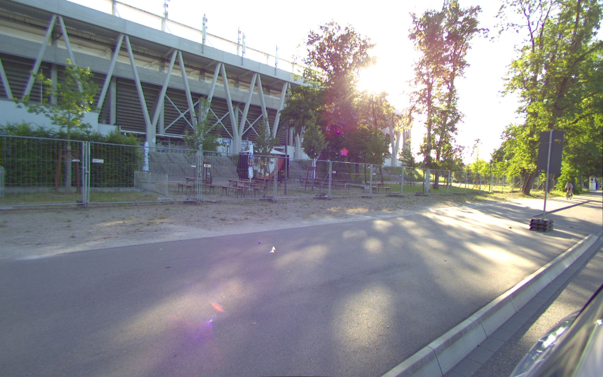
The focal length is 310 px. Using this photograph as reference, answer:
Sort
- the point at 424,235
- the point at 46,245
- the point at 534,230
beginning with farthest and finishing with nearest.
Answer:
1. the point at 534,230
2. the point at 424,235
3. the point at 46,245

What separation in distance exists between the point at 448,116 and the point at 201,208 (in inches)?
1229

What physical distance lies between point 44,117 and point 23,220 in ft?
32.3

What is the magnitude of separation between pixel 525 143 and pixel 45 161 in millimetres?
39682

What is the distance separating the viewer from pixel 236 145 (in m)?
60.3

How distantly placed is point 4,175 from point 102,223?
962 centimetres

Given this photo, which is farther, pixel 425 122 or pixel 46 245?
pixel 425 122

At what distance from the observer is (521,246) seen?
22.0 feet

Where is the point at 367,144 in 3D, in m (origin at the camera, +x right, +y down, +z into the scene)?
(7.39, -4.15, 33.08)

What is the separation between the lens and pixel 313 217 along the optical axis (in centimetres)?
965

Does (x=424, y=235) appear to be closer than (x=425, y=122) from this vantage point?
Yes

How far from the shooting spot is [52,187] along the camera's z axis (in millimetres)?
13393

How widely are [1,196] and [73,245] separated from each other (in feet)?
28.7

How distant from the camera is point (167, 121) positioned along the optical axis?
68.3 meters

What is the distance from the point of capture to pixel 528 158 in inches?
1277

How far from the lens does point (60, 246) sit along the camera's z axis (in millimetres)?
5196

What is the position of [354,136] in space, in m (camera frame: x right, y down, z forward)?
(6.92, -5.61, 37.65)

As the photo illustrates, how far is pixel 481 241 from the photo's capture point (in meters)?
6.98

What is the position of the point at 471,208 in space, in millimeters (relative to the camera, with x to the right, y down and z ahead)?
(8291, 1073, 14859)

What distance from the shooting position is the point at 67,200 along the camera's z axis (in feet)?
35.3

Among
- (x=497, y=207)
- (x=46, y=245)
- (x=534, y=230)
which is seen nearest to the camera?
(x=46, y=245)

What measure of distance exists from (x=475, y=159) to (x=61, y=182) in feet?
181
